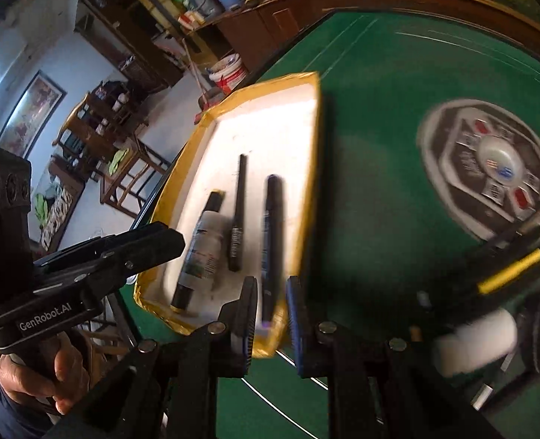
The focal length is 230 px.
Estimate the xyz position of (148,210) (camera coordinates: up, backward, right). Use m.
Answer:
(0.015, -0.325, -0.191)

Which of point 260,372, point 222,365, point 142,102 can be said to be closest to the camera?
point 222,365

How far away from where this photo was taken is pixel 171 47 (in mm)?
2642

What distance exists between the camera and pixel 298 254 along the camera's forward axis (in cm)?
14.9

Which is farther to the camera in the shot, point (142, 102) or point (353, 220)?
point (142, 102)

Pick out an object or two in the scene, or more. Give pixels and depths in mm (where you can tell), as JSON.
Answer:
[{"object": "purple-tipped black marker", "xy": [271, 232], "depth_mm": 207}, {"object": "thin black pen", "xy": [237, 214], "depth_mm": 237}, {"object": "small white bottle", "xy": [204, 247], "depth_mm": 208}, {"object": "yellow-ended marker", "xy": [508, 274]}]

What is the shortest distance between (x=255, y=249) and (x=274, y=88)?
202mm

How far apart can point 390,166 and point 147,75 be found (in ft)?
14.039

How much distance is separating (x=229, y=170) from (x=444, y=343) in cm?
28.7

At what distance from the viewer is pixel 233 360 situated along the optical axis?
0.067 m

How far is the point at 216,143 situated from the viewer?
318 millimetres

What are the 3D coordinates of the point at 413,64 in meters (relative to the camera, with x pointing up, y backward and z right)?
(0.228, -0.229, 0.209)

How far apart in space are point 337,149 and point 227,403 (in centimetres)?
27.9

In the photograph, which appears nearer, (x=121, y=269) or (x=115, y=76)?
(x=121, y=269)

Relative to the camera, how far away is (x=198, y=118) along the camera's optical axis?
76.41 inches

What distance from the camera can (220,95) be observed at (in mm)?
1928

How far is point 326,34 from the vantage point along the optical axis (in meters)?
0.355

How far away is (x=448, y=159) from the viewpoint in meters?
0.166
